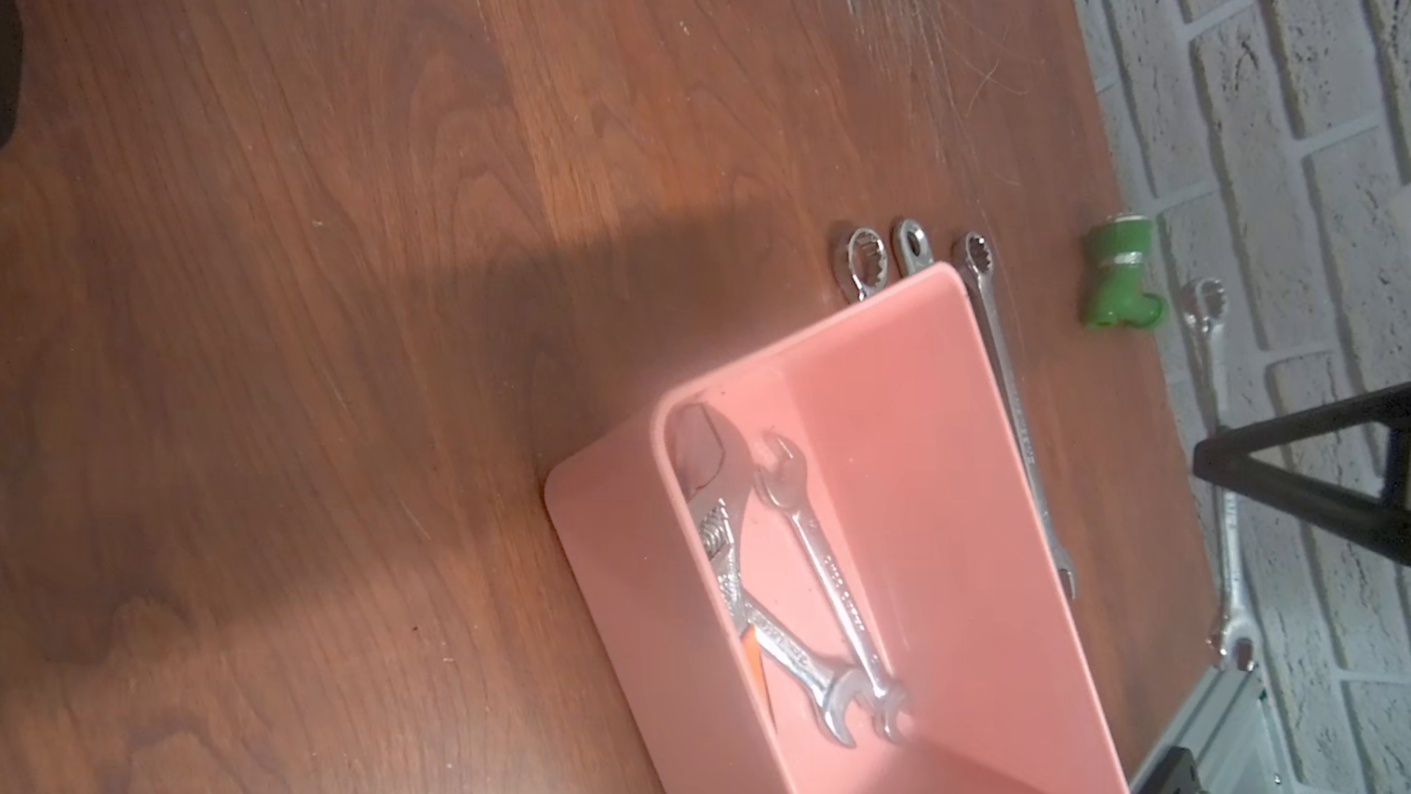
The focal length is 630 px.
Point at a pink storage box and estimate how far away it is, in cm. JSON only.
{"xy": [875, 386], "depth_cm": 26.2}
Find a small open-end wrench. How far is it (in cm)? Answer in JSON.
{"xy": [782, 483], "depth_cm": 27.7}
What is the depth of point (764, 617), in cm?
26.4
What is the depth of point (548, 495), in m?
0.213
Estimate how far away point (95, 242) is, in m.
0.160
